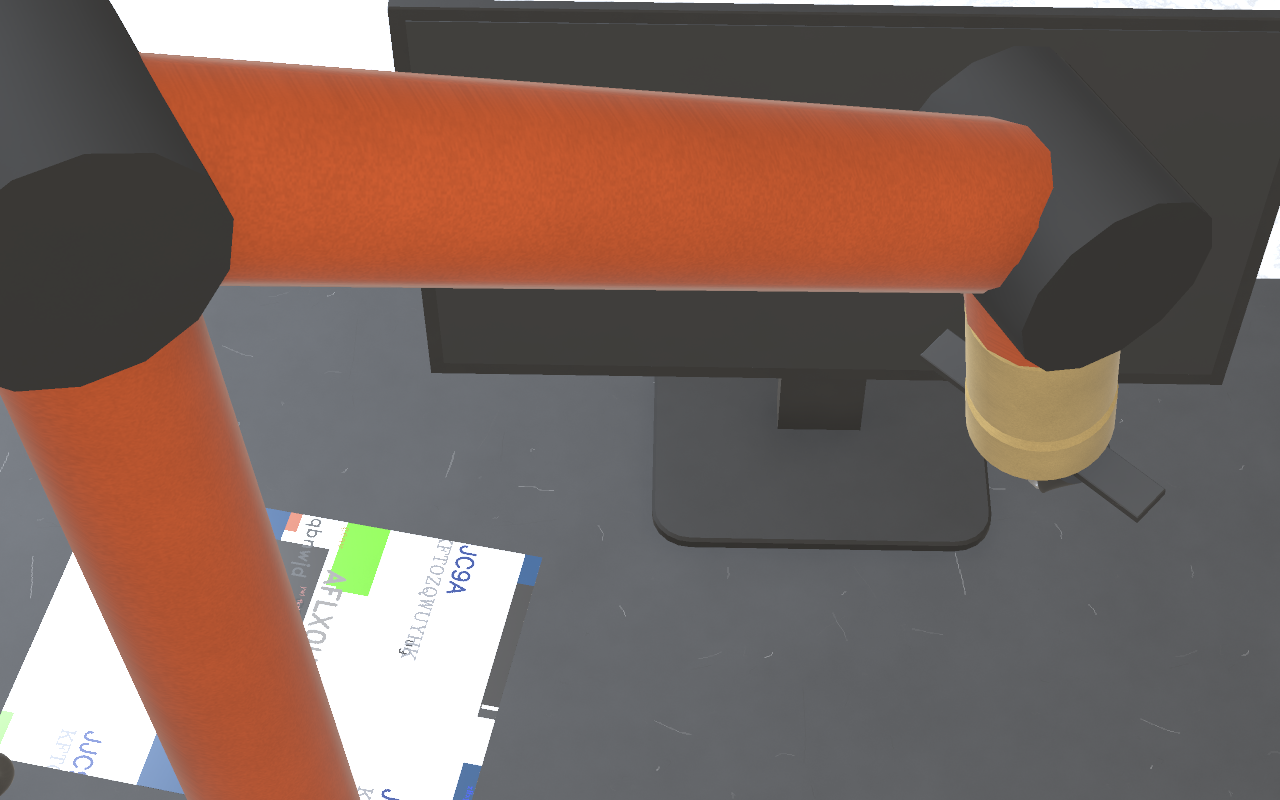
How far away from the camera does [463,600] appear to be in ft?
4.721

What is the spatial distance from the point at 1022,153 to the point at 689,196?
0.166 m

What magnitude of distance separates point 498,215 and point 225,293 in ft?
2.989

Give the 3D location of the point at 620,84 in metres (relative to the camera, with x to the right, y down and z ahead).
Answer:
(-0.011, -0.174, 1.249)

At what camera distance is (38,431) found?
2.343 ft

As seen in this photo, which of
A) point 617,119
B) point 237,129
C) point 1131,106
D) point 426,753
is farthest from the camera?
point 426,753

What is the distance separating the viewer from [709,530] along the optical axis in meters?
1.460

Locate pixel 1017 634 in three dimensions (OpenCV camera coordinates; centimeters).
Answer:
(23.7, 14.7, 142.3)

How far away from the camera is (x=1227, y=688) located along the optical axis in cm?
139.8

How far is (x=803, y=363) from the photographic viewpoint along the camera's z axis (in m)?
1.438

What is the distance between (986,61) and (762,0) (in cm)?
186.1

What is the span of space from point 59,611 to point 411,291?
1.104ft

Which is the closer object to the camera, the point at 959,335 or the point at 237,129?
the point at 237,129

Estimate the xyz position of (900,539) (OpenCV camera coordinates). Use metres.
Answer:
(0.167, 0.089, 1.455)

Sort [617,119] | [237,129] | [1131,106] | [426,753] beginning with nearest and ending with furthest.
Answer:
[237,129] → [617,119] → [1131,106] → [426,753]

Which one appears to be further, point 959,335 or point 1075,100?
point 959,335

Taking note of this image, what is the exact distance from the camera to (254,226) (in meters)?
0.672

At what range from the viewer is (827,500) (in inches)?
58.03

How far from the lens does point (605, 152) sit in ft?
2.441

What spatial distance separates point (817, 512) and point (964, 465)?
0.345 ft

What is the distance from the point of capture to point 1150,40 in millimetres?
1215

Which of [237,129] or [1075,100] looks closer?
[237,129]

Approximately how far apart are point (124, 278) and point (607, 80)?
634mm
